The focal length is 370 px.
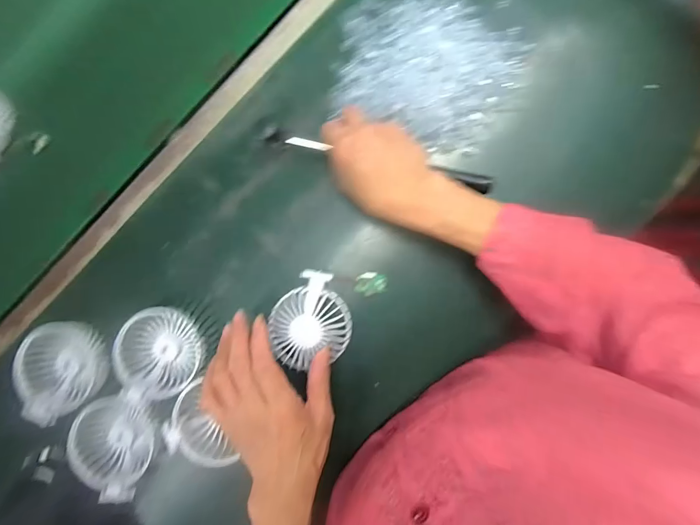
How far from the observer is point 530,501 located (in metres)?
0.224

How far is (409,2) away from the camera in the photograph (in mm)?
401

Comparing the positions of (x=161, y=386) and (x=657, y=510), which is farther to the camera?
(x=161, y=386)

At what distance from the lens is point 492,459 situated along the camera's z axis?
0.259m

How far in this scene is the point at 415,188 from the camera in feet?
1.084

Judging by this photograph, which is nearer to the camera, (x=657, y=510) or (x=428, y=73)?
(x=657, y=510)

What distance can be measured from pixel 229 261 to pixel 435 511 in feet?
0.998

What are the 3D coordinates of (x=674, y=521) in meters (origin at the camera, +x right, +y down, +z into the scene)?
(0.153, 0.122, 0.175)

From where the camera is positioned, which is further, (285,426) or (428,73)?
(428,73)

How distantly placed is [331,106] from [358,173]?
0.386ft

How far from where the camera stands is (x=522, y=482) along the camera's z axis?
0.770 ft

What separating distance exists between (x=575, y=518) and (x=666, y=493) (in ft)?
0.154

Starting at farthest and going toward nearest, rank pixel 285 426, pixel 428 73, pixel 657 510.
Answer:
pixel 428 73 → pixel 285 426 → pixel 657 510

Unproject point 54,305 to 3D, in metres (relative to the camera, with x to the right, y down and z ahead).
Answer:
(-0.332, 0.049, 0.417)

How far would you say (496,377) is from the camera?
321 mm

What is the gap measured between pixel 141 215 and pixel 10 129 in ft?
0.633

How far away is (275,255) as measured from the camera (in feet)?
1.371

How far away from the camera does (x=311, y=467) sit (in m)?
0.319

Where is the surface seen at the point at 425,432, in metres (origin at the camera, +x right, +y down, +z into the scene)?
(0.065, 0.145, 0.316)

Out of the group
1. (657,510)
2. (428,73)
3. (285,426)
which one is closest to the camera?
(657,510)

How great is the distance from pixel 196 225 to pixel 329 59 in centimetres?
23.6

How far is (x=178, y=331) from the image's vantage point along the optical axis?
405 millimetres

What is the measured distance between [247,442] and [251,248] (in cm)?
19.8
